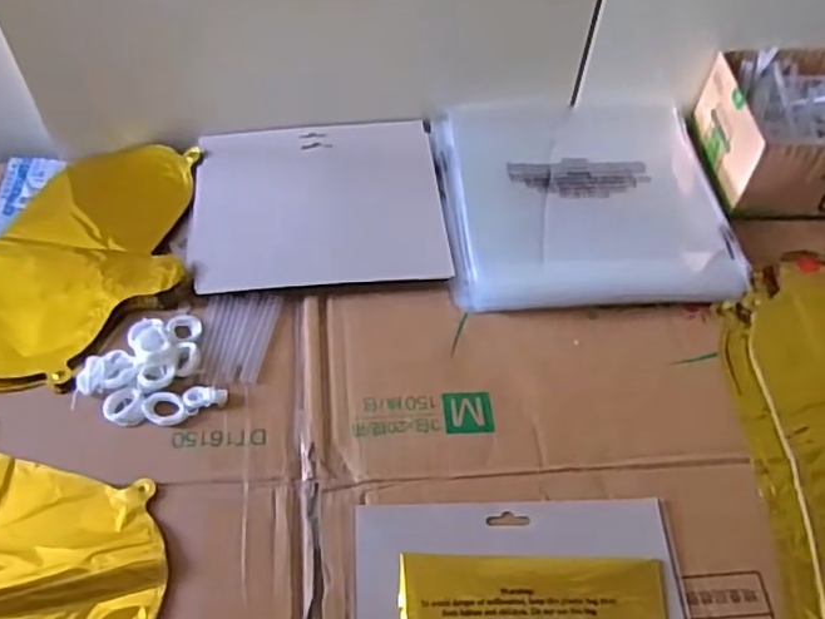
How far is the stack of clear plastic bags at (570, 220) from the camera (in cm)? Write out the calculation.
Opposite edges: (445, 222), (722, 209)
True size ≈ 22.5 cm
Size in pixels = sqrt((722 - 445)^2 + (222 - 209)^2) = 277 px
Focal length ≈ 740 px
Distance = focal length * true size / size in pixels = 740 * 22.5 / 277 = 60.1 cm
